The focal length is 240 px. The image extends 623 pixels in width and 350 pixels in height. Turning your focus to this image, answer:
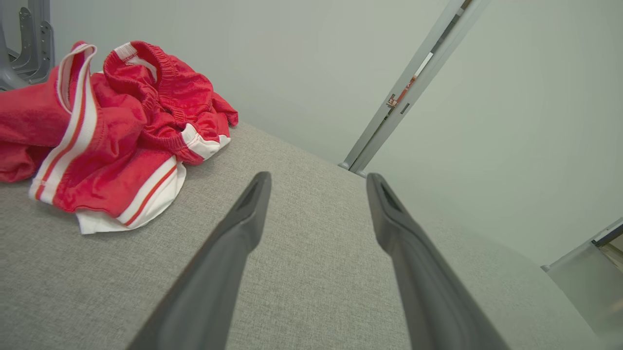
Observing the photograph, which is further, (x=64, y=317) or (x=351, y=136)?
(x=351, y=136)

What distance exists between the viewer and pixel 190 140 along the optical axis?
250mm

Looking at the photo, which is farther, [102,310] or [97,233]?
[97,233]

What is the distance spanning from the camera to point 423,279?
0.063 meters

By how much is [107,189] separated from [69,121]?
58mm

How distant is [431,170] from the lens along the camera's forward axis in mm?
798

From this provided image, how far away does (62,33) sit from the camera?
0.662 meters

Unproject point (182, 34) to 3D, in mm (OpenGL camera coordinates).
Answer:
(-357, 363, -643)

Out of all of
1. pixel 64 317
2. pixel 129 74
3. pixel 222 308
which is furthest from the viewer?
pixel 129 74

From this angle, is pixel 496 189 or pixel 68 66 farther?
pixel 496 189

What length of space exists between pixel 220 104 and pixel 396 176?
0.634 meters

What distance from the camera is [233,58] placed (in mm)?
666

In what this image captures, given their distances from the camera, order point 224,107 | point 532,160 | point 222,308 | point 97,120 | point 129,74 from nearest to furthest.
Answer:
1. point 222,308
2. point 97,120
3. point 129,74
4. point 224,107
5. point 532,160

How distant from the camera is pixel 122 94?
24.6cm

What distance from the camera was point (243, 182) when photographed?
1.018 ft

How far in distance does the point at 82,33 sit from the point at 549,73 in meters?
1.325

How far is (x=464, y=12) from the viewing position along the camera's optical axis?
0.572 m

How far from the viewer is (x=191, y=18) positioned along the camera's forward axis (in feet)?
2.037

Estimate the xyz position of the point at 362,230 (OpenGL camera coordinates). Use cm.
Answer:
(7.3, -9.2, -34.1)

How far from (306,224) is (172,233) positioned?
5.82 inches

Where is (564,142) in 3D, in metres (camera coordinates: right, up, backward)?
(0.787, 0.074, -0.705)

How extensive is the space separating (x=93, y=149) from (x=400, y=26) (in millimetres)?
666

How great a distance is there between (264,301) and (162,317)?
0.586ft
